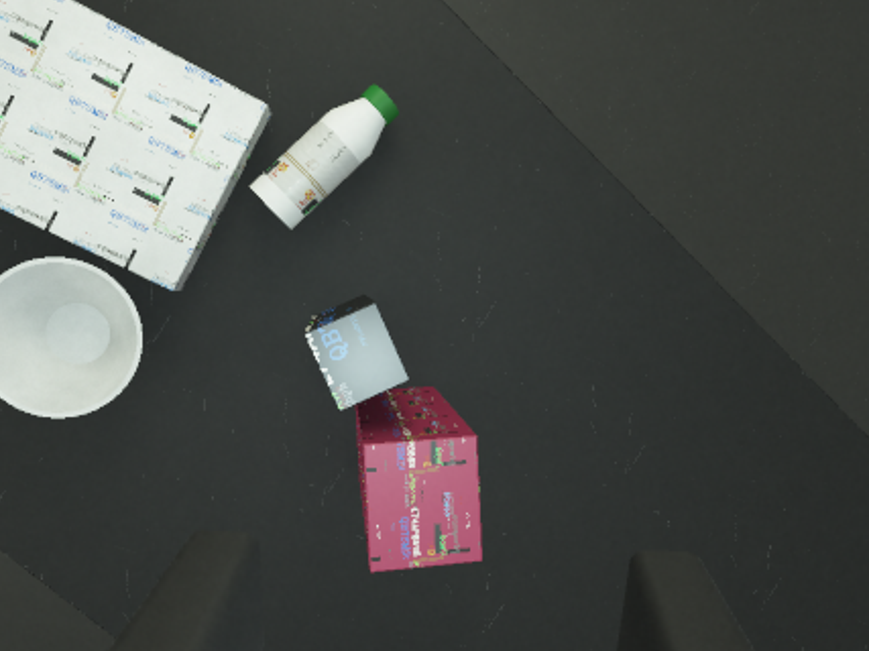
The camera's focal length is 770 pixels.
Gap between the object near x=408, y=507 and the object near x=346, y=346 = 2.0 cm
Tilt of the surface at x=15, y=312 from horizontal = 55°
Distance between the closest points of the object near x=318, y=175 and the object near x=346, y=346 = 6.9 cm
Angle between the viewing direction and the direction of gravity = 8°
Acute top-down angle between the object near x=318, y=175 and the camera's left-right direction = 44°
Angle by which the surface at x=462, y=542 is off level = 0°
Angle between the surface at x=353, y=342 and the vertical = 90°
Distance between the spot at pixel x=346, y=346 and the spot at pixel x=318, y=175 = 18.5 cm
